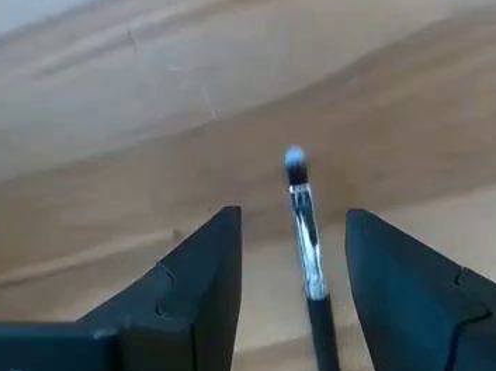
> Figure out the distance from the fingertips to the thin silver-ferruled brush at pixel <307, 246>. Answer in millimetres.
7
